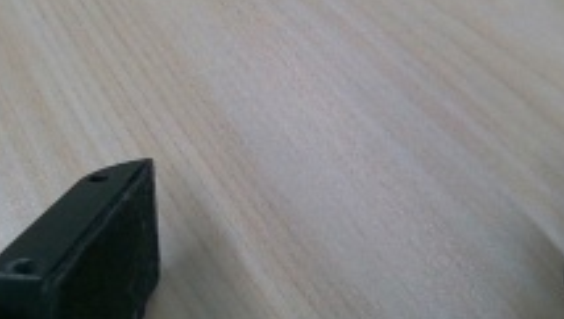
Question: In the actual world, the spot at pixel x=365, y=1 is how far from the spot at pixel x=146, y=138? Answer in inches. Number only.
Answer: 2.4

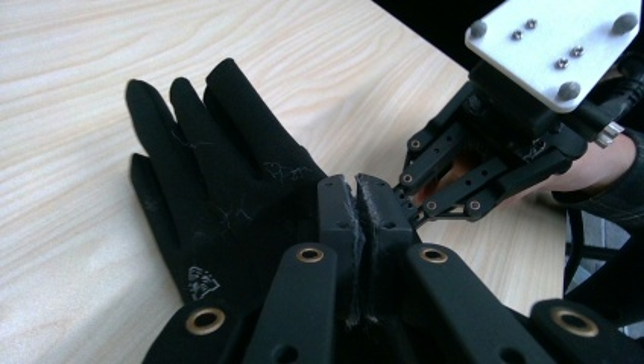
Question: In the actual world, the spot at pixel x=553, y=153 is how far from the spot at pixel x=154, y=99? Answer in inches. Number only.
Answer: 8.9

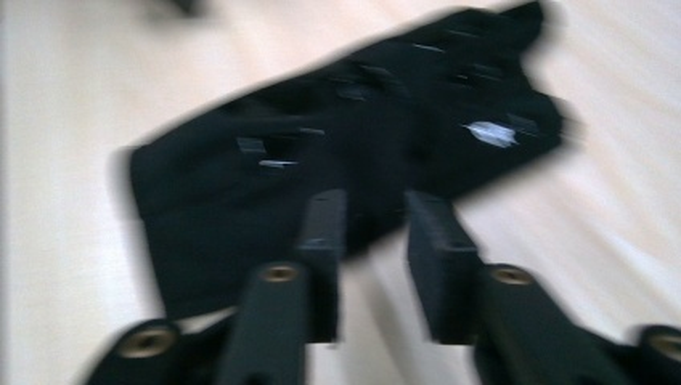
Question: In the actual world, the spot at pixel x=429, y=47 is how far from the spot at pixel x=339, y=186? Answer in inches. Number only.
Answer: 3.6

